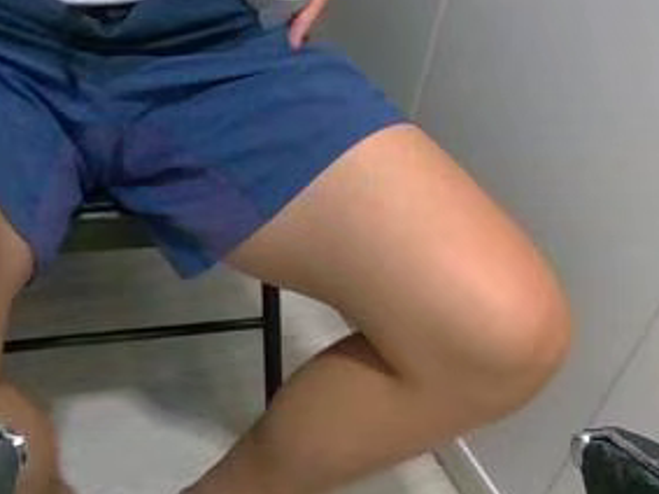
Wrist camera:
Operator: Which has the lower depth value, pixel x=406, y=36 or pixel x=417, y=147?
Robot: Pixel x=417, y=147.
Operator: I need the actual distance from pixel x=417, y=147 to pixel x=406, y=36, not the on-screen one. Roughly is fine.
Robot: 33 centimeters.
Operator: hey which is further back, pixel x=369, y=278 or pixel x=466, y=29
Robot: Pixel x=466, y=29.
Operator: I'd like to know the distance between pixel x=466, y=29 and pixel x=101, y=178. Roughly is fine.
Robot: 38 centimeters.
Operator: So how far away from us is pixel x=101, y=178 in this picture? Roughly is fine.
Robot: 76 centimeters.
